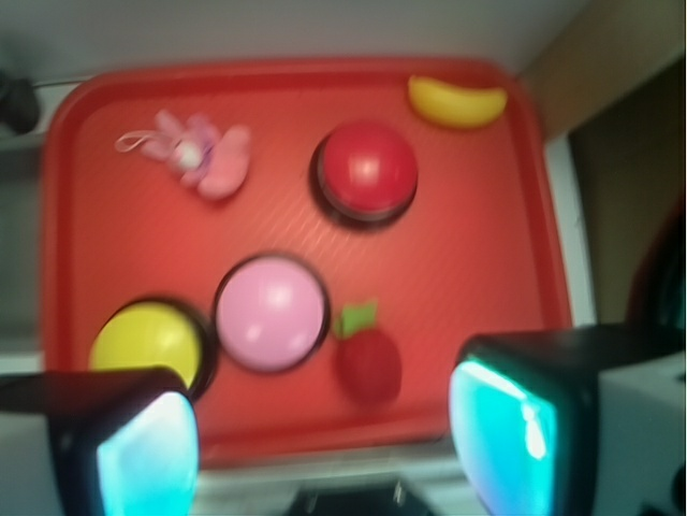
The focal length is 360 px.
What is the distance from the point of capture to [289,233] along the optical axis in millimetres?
270

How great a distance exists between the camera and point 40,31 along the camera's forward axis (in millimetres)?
236

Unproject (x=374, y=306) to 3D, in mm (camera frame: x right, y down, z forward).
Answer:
(34, 31, 254)

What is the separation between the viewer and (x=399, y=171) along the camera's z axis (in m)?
0.255

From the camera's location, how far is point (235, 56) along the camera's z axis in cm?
28.0

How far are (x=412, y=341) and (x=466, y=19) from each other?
0.836 ft

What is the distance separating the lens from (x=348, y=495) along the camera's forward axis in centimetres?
22.9

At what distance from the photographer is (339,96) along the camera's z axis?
29.2cm

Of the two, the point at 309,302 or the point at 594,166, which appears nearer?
the point at 309,302

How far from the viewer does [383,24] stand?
0.878 ft

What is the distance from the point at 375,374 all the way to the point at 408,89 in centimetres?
23.6

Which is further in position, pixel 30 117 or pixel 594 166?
pixel 594 166

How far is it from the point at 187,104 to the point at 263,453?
268 millimetres

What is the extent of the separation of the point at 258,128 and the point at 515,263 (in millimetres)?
239

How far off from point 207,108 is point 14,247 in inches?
7.14

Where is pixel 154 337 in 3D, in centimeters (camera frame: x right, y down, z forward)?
(-10.6, 4.5, 21.4)

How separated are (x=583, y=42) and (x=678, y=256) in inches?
7.53

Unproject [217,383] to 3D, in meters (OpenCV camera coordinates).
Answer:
(-0.077, 0.085, 0.248)

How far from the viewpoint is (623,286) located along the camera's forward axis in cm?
28.4

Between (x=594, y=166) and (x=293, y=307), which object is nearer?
(x=293, y=307)

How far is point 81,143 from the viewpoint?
0.864ft
